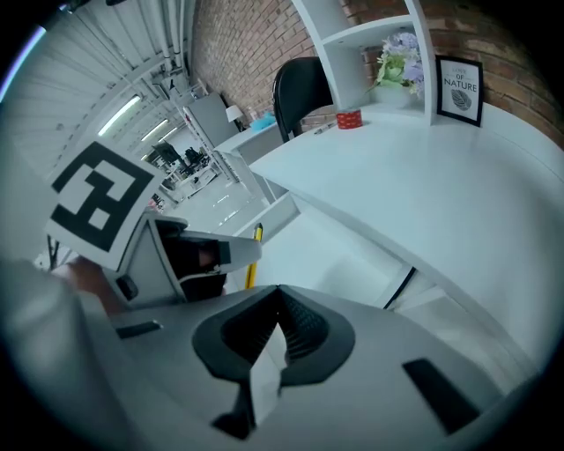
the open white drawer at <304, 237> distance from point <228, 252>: 10.8 in
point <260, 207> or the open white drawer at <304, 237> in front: the open white drawer at <304, 237>
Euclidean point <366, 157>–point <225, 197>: 86.1 in
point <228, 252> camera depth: 4.2 in
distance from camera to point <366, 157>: 6.6 in
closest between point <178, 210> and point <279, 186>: point <279, 186>
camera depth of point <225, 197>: 81.6 in
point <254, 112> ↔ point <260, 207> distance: 43.0 in
